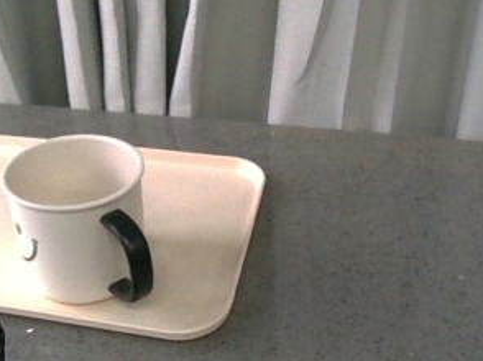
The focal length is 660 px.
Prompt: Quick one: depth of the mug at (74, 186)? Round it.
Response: Approx. 49 centimeters.

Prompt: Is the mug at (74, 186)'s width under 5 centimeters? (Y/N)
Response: N.

